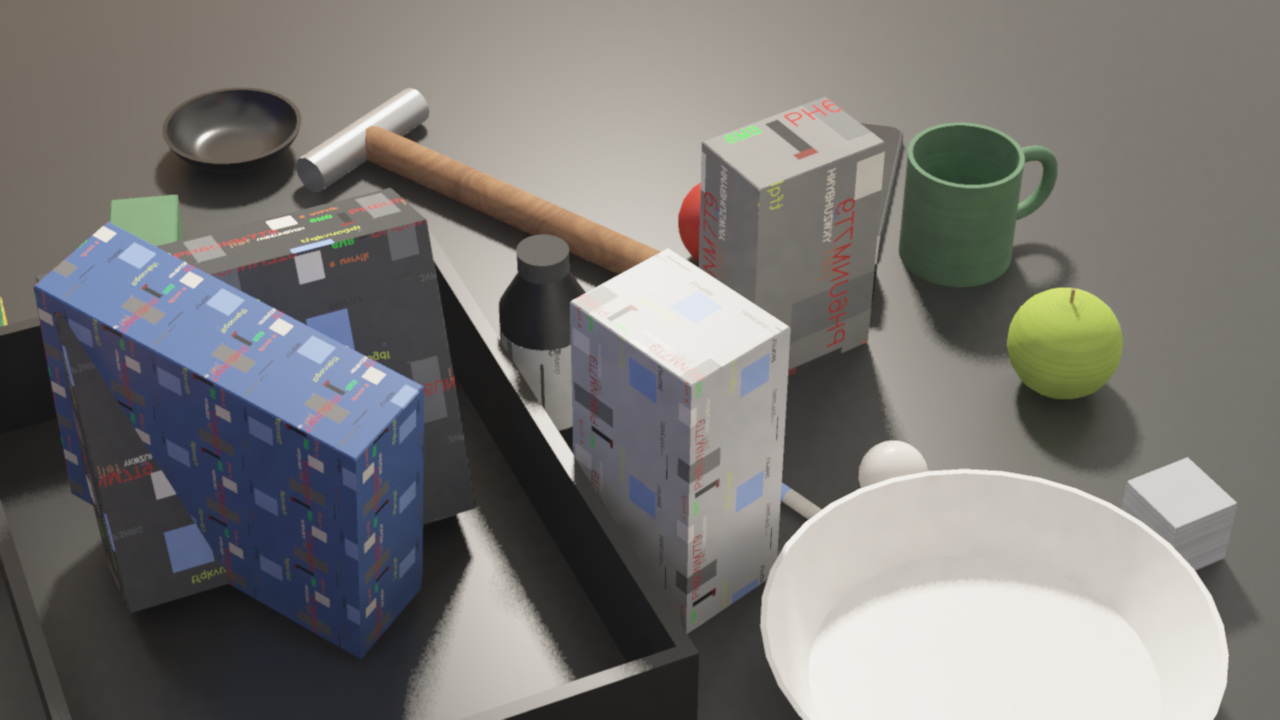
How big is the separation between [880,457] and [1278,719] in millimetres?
258

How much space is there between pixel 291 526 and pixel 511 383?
17.6cm

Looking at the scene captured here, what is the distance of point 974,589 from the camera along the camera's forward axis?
47.18 inches

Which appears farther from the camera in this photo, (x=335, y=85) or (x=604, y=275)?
(x=335, y=85)

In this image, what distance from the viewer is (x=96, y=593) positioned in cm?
119.7

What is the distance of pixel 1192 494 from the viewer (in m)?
1.201

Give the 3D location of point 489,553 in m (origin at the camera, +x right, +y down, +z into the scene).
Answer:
(-0.085, 0.109, 1.221)

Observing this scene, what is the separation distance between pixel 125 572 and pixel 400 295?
20.7cm

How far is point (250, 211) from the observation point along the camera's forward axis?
4.859 feet

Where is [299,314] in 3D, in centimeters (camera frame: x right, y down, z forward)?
(-18.0, -2.4, 114.1)

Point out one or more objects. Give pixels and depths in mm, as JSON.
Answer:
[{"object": "block", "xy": [1183, 510], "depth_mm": 1191}]

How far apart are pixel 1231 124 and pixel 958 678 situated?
0.598 m

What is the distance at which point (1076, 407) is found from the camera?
132.4cm

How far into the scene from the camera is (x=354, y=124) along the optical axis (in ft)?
4.980

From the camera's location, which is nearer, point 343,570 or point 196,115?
point 343,570

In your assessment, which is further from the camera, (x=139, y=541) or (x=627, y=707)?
(x=139, y=541)

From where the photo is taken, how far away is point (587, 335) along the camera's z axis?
1.117 meters

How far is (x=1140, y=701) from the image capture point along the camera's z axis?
113.5 cm
